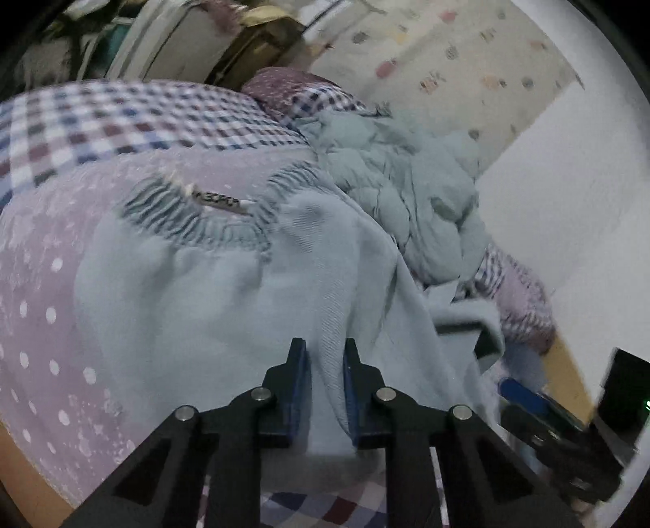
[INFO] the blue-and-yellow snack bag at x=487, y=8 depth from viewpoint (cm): not in the image
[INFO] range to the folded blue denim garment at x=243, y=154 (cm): folded blue denim garment not found
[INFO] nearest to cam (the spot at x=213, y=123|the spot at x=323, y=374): spot at x=323, y=374
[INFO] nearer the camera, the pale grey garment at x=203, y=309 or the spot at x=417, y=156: pale grey garment at x=203, y=309
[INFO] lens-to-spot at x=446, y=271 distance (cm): 54.6
